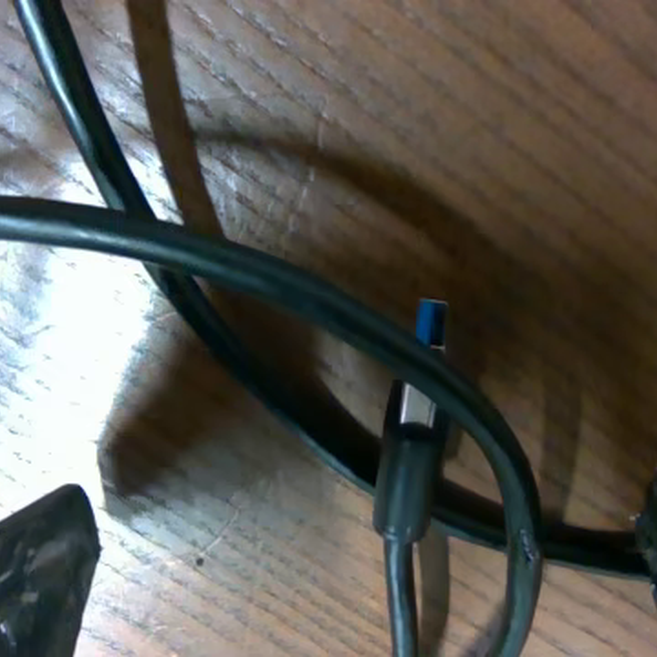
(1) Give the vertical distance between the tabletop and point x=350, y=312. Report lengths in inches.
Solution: It's 0.7 inches up.
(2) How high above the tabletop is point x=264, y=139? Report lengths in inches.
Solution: It's 0.0 inches up.
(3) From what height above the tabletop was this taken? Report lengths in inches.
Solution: It's 3.2 inches up.
